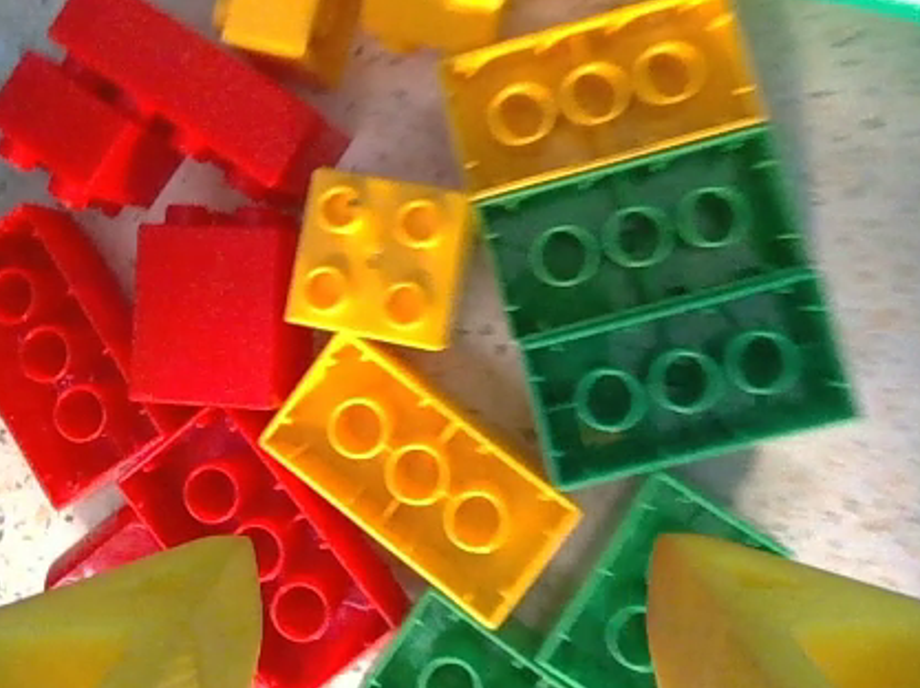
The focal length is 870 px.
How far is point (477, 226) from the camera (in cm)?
20.5
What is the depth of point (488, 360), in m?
0.206
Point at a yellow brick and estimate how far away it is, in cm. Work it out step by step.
Position in the image: (415, 477)
Edge pixels: (303, 382), (539, 575)
Size in pixels = √((539 - 303)² + (575 - 382)²) = 305 px
Physical size ≈ 6.4 cm
Distance = focal length × physical size / size in pixels = 870 × 6.4 / 305 = 18.3 cm
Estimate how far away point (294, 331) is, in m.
0.188
